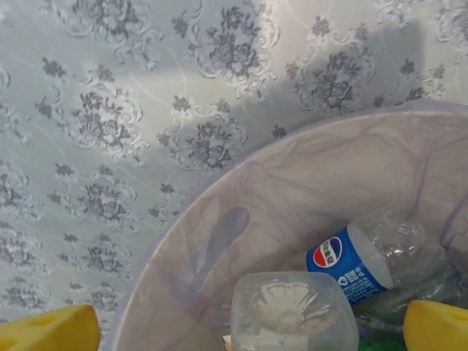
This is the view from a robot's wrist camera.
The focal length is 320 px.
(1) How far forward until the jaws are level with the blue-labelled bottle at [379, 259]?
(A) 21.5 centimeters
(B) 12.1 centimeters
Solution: B
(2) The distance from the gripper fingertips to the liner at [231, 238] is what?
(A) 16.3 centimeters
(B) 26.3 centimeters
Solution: A
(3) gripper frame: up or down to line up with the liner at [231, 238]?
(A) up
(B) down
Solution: B
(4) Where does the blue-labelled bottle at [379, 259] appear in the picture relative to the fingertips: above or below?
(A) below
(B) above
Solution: B
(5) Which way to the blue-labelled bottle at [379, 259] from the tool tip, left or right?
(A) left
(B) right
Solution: B
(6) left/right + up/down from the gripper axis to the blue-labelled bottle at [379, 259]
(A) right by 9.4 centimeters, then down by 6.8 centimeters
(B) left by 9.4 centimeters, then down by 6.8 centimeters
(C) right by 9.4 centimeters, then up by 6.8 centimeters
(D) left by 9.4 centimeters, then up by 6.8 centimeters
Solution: A
